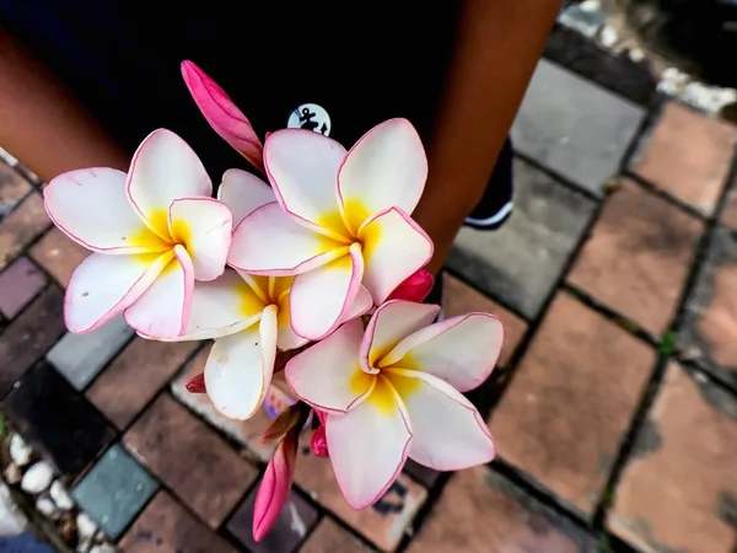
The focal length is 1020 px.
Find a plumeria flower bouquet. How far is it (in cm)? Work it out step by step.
Pixel: (288, 294)
Opposite edges: (89, 168), (490, 449)
Size in pixels = √((490 - 89)² + (449 - 168)²) = 490 px
True size ≈ 17.8 cm
Depth = focal length · true size / size in pixels = 1020 · 17.8 / 490 = 37.1 cm
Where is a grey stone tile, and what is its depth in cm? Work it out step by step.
Pixel: (525, 242)
Opposite edges: (485, 290), (569, 188)
Size in pixels = √((569 - 485)² + (290 - 188)²) = 132 px
True size ≈ 13.2 cm
Depth = focal length · true size / size in pixels = 1020 · 13.2 / 132 = 102.0 cm
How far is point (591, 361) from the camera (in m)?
0.95
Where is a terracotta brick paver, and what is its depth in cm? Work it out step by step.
Pixel: (571, 402)
Opposite edges: (549, 488), (593, 311)
Size in pixels = √((593 - 549)² + (488 - 311)²) = 182 px
True size ≈ 16.6 cm
Depth = focal length · true size / size in pixels = 1020 · 16.6 / 182 = 93.0 cm
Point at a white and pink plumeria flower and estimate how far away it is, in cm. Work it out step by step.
Pixel: (245, 317)
Opposite edges: (240, 418), (252, 175)
Size in pixels = √((252 - 240)² + (418 - 175)²) = 243 px
True size ≈ 8.9 cm
Depth = focal length · true size / size in pixels = 1020 · 8.9 / 243 = 37.4 cm
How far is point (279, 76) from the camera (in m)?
0.52
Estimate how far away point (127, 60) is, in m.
0.53
